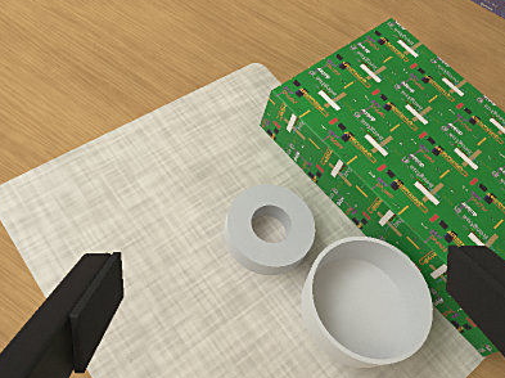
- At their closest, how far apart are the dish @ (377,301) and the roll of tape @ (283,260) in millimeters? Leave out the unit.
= 9
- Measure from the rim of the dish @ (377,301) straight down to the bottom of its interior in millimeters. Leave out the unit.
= 29
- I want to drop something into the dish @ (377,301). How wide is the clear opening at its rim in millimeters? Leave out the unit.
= 85
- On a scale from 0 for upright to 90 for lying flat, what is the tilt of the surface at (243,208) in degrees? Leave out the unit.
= 90
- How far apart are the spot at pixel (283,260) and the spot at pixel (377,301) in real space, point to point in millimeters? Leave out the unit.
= 81
